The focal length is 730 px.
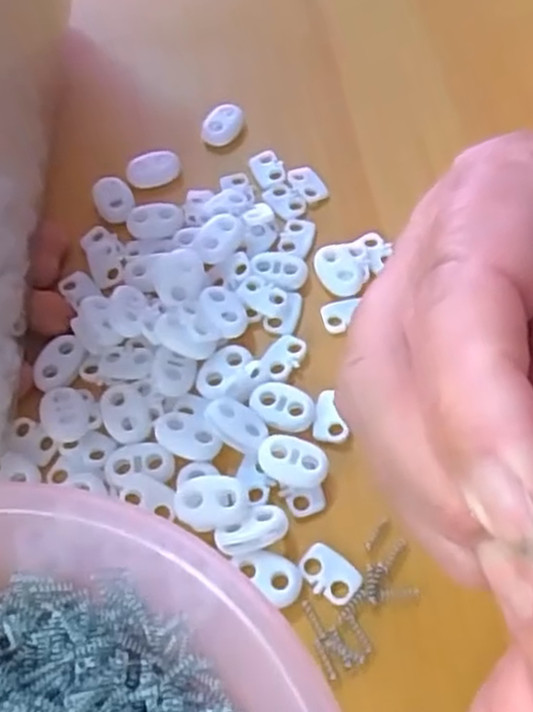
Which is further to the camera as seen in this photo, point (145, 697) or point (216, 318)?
point (216, 318)

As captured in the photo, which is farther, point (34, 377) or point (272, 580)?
point (34, 377)

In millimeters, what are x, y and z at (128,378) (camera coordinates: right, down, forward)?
(-47, 8, 250)

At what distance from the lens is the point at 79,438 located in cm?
24.0

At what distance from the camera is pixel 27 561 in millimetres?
205

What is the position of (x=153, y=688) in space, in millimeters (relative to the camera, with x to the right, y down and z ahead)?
(-29, 86, 192)

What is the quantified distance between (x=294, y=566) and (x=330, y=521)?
19 millimetres

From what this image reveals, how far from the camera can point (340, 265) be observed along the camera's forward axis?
0.269m

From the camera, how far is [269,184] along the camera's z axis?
0.296 m

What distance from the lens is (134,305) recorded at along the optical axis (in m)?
0.258

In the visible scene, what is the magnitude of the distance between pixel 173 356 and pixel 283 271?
5.3cm

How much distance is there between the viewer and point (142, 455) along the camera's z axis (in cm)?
23.7

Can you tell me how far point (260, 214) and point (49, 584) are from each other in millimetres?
151

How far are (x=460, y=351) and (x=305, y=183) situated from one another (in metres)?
0.200

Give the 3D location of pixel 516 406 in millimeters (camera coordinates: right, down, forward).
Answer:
(34, 7, 101)

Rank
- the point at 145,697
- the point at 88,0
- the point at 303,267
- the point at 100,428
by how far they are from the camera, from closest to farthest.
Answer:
1. the point at 145,697
2. the point at 100,428
3. the point at 303,267
4. the point at 88,0

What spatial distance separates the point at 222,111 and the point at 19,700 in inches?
9.11

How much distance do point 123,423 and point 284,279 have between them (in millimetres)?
78

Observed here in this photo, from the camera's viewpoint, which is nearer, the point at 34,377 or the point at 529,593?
the point at 529,593

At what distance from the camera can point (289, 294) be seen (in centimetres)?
26.6

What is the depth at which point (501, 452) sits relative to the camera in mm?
100

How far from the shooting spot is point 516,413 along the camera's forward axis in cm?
10.0

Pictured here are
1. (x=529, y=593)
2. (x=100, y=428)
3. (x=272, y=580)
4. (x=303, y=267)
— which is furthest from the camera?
(x=303, y=267)
